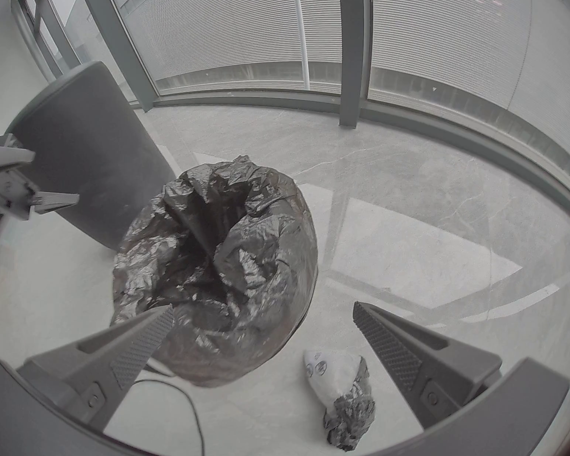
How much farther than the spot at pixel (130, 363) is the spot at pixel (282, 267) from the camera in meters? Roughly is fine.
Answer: approximately 0.09 meters
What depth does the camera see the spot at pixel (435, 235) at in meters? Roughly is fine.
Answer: approximately 0.40 meters
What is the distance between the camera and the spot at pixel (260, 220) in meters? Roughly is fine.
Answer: approximately 0.16 meters
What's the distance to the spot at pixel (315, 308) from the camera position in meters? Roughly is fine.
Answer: approximately 0.36 meters
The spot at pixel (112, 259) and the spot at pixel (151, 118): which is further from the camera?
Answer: the spot at pixel (151, 118)
